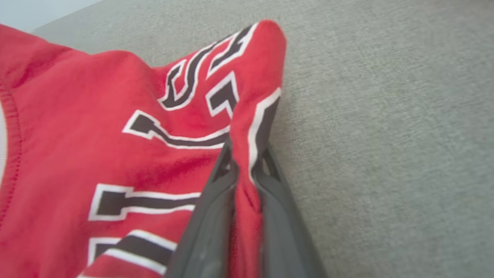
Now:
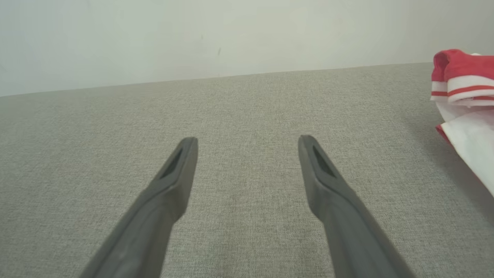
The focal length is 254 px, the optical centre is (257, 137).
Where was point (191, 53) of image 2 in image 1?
out of view
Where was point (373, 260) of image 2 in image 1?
on the gripper
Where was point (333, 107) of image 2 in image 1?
out of view
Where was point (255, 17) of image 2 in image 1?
out of view
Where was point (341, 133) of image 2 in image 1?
out of view
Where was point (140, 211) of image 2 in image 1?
on the gripper
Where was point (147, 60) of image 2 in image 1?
out of view
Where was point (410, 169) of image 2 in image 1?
out of view
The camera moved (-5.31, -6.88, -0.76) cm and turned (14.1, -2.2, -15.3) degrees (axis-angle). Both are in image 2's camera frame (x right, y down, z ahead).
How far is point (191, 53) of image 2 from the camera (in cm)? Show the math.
Match in image 1: out of view, so can't triangulate
Depth ≈ 60.2 cm
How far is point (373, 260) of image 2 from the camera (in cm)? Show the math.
Match in image 1: it moves with the camera, so can't triangulate
Depth ≈ 6.1 cm
